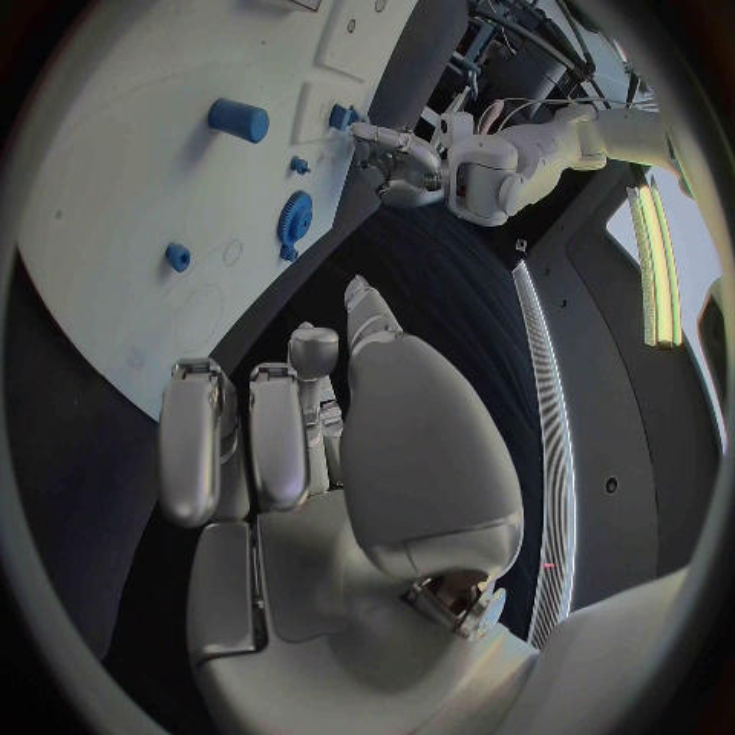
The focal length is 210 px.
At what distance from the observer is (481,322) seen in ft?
4.354

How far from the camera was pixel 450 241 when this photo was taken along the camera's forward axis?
1608 mm

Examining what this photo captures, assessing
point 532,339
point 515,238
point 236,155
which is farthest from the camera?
point 515,238

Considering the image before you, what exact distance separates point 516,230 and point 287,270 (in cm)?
313.2

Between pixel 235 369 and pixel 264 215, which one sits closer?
pixel 264 215

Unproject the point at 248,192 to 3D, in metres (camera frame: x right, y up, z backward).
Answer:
(-0.102, 0.126, -0.144)

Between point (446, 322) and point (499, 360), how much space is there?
0.544 meters

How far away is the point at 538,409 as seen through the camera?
133.7 centimetres

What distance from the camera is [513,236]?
2.135 meters

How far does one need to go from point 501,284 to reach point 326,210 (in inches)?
89.38

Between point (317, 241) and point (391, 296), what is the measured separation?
63.8 cm

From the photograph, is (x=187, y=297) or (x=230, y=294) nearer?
(x=187, y=297)

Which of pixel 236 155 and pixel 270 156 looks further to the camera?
pixel 270 156

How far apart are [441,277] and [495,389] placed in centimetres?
67.9

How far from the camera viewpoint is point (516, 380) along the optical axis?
1.308m

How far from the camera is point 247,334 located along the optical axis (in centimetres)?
29.8

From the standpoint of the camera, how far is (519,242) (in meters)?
2.146

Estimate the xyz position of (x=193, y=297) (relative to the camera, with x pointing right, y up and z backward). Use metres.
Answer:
(-0.152, 0.050, -0.147)

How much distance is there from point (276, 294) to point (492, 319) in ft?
5.367

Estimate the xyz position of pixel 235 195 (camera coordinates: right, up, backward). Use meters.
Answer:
(-0.107, 0.115, -0.132)

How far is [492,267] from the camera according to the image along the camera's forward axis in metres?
1.932

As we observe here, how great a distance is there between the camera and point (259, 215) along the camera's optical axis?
177 mm

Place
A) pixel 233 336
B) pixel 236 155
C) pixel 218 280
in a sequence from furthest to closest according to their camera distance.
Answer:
pixel 233 336 → pixel 218 280 → pixel 236 155
